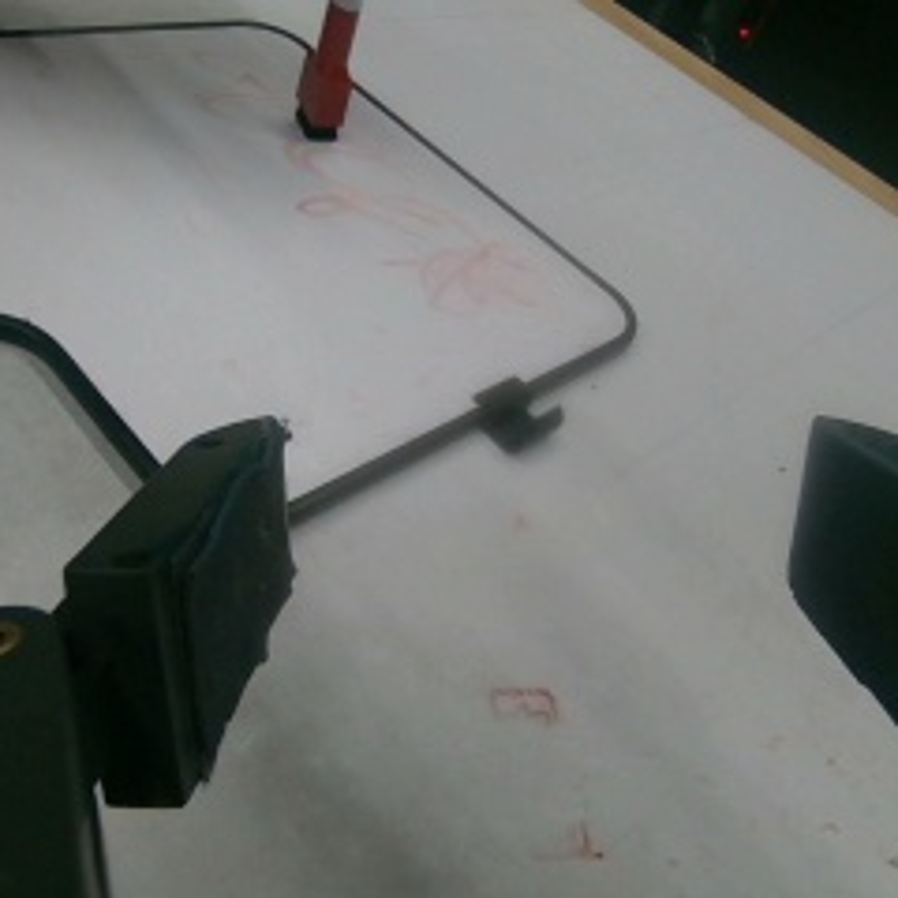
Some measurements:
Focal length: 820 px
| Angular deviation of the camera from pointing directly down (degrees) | 45 |
